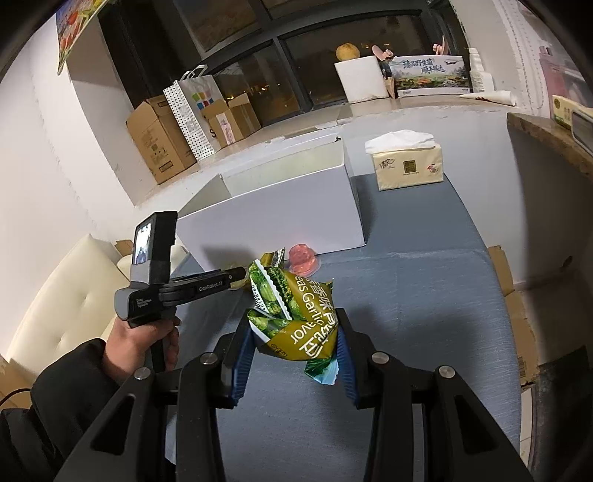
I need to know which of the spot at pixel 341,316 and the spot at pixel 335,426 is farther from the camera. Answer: The spot at pixel 335,426
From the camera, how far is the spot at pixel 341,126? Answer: 466 millimetres
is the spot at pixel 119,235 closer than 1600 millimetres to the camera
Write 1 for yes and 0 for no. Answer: 1
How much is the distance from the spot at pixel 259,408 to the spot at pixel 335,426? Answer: 77 millimetres
